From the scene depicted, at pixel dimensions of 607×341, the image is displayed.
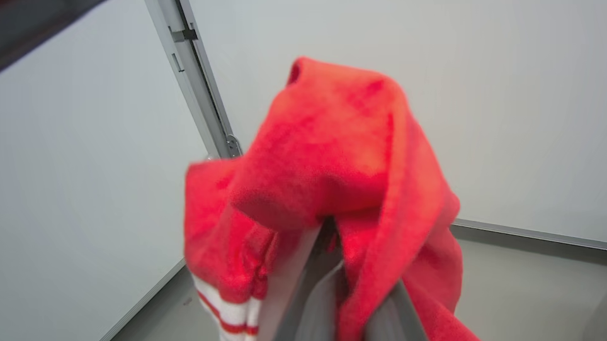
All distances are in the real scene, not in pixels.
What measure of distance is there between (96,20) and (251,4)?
26.2 cm

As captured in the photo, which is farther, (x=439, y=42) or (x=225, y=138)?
(x=225, y=138)

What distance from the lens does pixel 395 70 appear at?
0.553 m

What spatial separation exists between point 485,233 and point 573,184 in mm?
235

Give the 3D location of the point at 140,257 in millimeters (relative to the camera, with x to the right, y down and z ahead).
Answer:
(-315, 171, 624)

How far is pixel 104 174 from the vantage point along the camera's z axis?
0.552m

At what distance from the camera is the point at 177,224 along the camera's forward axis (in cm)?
68.8

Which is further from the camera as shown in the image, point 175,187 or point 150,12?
point 175,187

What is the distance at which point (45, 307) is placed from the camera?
19.39 inches

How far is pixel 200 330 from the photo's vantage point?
63.5 cm

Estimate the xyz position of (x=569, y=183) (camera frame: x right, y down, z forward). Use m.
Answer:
(0.479, 0.022, 0.497)

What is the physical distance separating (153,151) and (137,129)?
0.167 feet

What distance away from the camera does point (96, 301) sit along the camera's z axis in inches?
21.93

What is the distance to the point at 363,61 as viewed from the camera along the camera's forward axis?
1.881 ft

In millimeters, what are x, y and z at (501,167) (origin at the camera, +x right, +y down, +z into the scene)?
(375, -7, 545)

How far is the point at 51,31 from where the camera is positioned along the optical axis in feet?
0.437

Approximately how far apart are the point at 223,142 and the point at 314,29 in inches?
15.65

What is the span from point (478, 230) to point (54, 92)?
0.856m

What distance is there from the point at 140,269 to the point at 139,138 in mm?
255

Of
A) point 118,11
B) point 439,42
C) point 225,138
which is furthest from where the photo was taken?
point 225,138

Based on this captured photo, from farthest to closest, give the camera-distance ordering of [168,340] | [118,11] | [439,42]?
[168,340], [118,11], [439,42]

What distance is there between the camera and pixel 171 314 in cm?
68.7

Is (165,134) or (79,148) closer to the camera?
(79,148)
